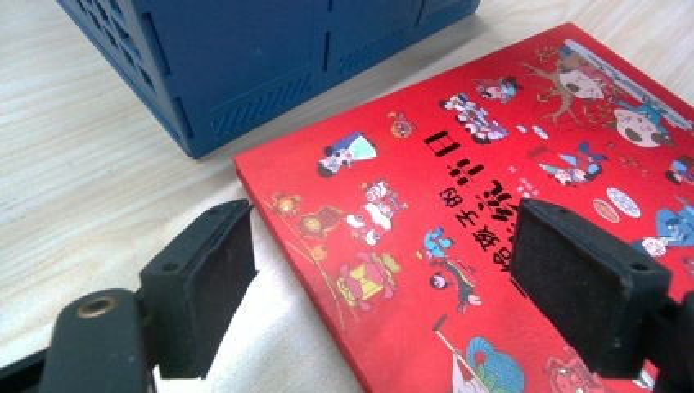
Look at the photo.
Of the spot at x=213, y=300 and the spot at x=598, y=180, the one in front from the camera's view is the spot at x=213, y=300.
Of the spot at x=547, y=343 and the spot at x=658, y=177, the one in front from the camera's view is the spot at x=547, y=343.
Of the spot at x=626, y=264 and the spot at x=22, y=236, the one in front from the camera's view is the spot at x=626, y=264.
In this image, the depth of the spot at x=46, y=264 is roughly 14 centimeters.
